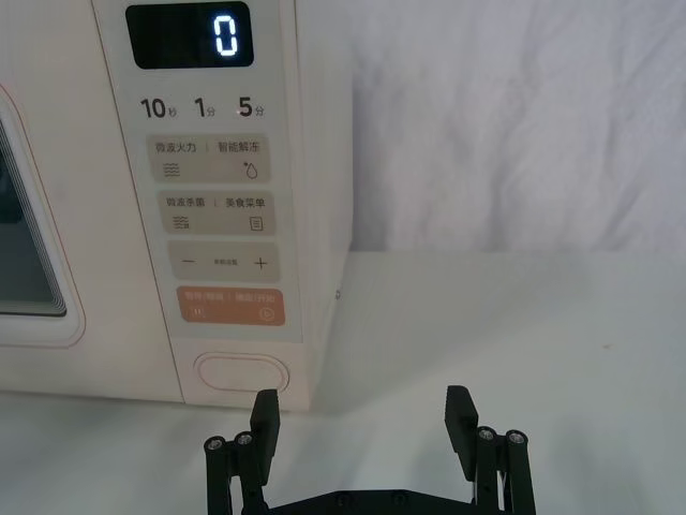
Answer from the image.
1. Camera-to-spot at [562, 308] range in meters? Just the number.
0.379
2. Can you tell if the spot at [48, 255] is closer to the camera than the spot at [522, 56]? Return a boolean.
True
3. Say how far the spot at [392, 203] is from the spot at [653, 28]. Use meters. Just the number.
0.334
